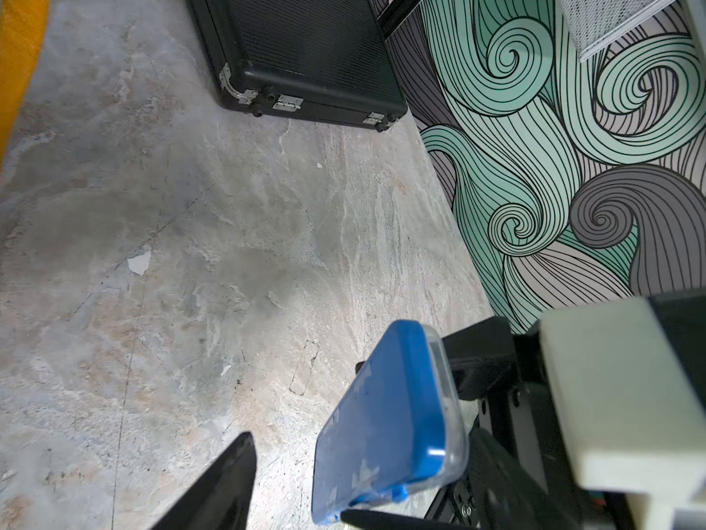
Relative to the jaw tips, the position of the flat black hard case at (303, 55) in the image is higher.
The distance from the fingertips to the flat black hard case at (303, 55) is 402 millimetres.
